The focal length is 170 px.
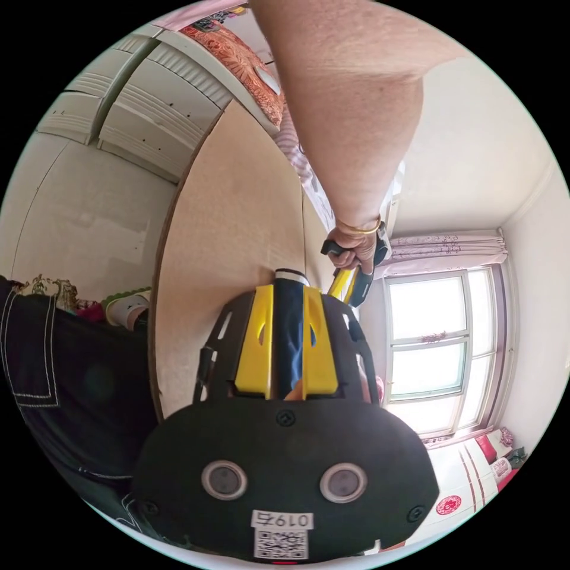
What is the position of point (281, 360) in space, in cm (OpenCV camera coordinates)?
(-1.0, 14.1, 31.2)

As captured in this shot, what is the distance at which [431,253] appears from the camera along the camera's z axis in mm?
2623

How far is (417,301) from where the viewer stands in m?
3.040

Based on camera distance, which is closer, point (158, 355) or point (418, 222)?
point (158, 355)

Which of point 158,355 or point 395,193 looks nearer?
point 158,355

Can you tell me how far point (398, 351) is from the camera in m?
2.996

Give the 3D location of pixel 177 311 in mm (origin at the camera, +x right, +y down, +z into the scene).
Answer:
(-128, 26, 168)

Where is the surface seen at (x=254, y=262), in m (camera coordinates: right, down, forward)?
(-0.063, -0.052, 0.317)

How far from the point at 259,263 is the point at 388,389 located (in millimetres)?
3973

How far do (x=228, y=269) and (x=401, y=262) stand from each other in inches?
142.67

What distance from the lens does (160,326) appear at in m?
0.146

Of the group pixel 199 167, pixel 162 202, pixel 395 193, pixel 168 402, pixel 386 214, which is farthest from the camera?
pixel 386 214

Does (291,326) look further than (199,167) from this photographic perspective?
Yes

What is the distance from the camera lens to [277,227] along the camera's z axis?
0.413 metres

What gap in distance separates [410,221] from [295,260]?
3.466 meters

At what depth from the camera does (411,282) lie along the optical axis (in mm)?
3156

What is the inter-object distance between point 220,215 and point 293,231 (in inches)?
11.53

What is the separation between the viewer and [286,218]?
1.531ft

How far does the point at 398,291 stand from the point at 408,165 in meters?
2.672

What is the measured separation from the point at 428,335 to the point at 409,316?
2.040 ft

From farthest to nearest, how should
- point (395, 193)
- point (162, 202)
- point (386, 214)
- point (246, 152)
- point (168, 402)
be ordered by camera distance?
point (386, 214), point (395, 193), point (162, 202), point (246, 152), point (168, 402)

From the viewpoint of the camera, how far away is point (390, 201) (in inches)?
75.90

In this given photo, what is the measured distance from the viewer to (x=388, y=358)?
9.721 ft
